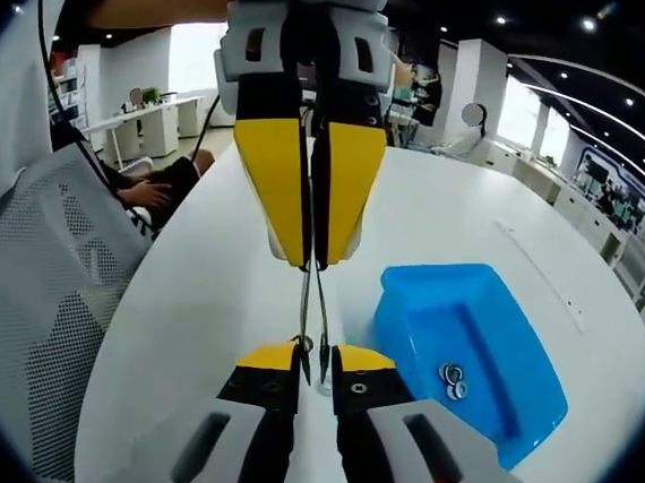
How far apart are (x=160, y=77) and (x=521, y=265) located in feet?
17.485

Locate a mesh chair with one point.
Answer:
[58, 335]

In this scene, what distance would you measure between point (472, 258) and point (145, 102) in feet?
13.077

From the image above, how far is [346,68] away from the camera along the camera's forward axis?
2.99 inches

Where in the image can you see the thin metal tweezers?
[324,309]

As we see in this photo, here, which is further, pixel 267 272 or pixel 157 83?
pixel 157 83

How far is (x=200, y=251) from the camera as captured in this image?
0.787 feet

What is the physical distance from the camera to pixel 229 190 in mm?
360

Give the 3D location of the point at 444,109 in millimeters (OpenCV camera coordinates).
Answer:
(2284, -2456, 3554)

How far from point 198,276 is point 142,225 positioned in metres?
0.547

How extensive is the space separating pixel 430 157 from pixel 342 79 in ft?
2.550

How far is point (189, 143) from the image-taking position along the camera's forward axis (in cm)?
315.2

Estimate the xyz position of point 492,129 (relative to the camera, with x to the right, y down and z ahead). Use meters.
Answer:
(3.087, -2.000, 3.161)

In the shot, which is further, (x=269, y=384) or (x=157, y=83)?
(x=157, y=83)

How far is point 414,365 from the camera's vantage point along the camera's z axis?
0.119 m

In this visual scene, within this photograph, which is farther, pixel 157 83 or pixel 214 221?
pixel 157 83

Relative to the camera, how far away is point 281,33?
0.234ft

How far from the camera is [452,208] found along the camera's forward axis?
0.406 m

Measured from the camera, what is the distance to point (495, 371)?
148mm
